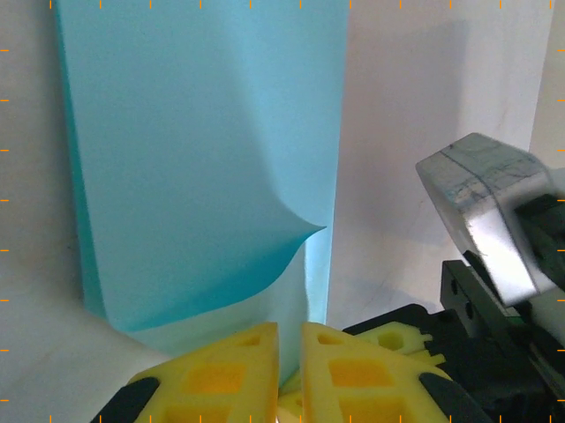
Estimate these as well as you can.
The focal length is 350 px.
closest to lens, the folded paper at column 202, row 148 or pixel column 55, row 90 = pixel column 55, row 90
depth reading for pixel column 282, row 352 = 13.4 cm
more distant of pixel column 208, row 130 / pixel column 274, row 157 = pixel column 274, row 157
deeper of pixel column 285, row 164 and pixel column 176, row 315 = pixel column 285, row 164
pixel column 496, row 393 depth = 9.7 cm
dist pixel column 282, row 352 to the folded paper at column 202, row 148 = 8.5 cm
